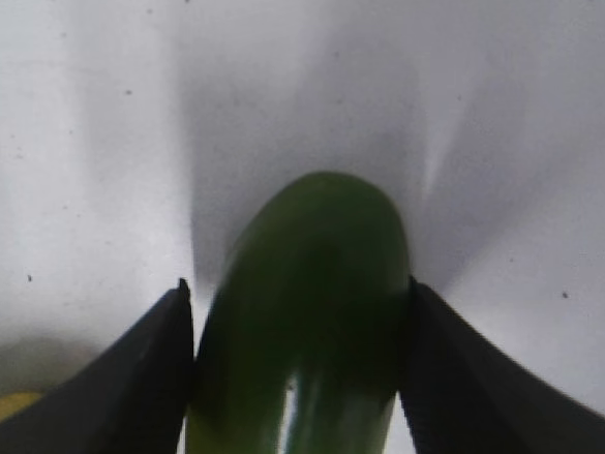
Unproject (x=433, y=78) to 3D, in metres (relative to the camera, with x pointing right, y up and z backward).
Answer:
(0.028, 0.032, -0.109)

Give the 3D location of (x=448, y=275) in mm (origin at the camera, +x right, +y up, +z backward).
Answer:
(37, -12, -129)

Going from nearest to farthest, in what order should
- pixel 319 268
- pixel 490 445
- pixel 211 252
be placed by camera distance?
pixel 490 445
pixel 319 268
pixel 211 252

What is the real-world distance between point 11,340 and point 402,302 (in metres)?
0.13

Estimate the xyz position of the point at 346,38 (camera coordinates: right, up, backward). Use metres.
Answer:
(0.010, 0.040, -0.108)

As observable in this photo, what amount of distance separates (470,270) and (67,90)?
10.8cm

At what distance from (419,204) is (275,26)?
5.2 centimetres

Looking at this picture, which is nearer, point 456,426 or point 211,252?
point 456,426

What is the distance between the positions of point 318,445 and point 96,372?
0.05 m

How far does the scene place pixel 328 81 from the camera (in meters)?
0.11

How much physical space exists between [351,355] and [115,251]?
0.07m

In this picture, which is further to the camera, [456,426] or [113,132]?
[113,132]

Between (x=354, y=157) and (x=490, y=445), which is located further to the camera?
(x=354, y=157)

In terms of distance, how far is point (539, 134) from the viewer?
110 millimetres

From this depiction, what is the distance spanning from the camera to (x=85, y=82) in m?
0.12

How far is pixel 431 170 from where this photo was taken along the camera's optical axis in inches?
4.63

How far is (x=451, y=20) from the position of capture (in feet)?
0.34

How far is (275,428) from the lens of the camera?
102 mm

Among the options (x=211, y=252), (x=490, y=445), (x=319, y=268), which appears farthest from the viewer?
(x=211, y=252)

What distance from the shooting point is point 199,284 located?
142 millimetres

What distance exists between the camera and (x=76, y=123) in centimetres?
12.6

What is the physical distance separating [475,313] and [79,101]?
0.370 feet

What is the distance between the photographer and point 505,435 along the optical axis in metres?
0.07
